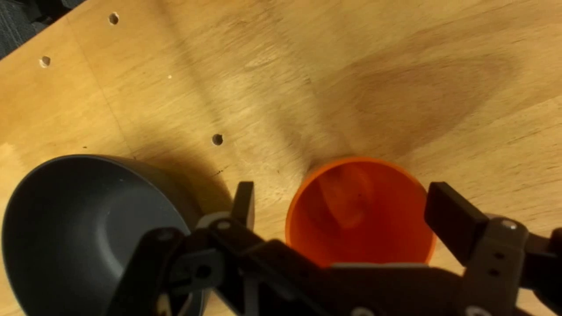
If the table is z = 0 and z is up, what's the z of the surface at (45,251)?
The surface at (45,251) is 34 mm above the table.
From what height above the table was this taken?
The camera is 248 mm above the table.
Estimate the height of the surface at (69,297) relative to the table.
Relative to the table, the height of the surface at (69,297) is 29 mm.
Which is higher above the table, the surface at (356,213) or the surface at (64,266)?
Of the surface at (356,213) and the surface at (64,266), the surface at (64,266) is higher.
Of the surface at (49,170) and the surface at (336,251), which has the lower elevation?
The one that's lower is the surface at (336,251).
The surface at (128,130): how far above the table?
Relative to the table, the height of the surface at (128,130) is 0 mm.
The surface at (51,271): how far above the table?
The surface at (51,271) is 32 mm above the table.
